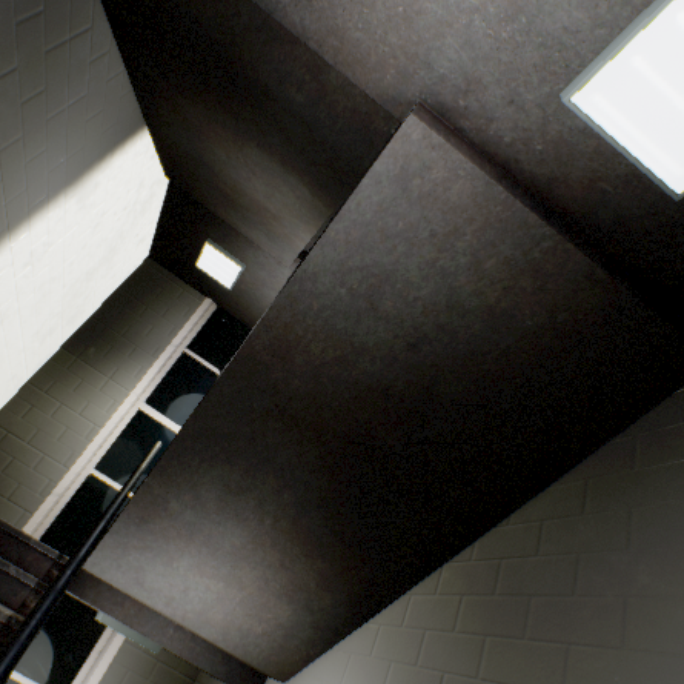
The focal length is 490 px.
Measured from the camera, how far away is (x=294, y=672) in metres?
3.05

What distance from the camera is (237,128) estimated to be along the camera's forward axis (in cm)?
274

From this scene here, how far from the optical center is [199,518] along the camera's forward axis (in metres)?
2.59

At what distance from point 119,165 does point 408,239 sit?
110 inches

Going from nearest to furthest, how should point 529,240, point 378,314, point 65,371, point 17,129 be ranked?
point 529,240, point 378,314, point 17,129, point 65,371

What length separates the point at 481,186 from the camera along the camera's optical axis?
71.5 inches

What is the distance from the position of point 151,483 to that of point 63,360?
128 inches

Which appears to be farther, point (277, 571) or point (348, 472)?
point (277, 571)

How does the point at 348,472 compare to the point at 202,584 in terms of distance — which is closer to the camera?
the point at 348,472

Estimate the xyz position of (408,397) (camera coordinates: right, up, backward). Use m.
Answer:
(0.28, -0.25, -2.18)

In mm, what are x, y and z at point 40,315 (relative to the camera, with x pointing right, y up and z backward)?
(-2610, 223, -4052)

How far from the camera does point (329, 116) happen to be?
212 centimetres

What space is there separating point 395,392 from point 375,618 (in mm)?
1450

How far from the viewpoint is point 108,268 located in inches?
194

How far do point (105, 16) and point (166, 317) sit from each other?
375 centimetres

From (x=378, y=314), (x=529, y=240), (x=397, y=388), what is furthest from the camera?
(x=397, y=388)

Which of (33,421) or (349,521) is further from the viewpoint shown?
(33,421)

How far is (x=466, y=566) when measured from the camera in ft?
7.92

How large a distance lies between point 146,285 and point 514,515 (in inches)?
197

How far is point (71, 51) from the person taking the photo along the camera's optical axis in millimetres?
2372

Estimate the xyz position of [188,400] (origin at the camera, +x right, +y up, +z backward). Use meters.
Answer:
(-1.85, -0.70, -5.72)

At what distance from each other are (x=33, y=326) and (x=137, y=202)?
1.47 m

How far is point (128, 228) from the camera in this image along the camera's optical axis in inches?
186
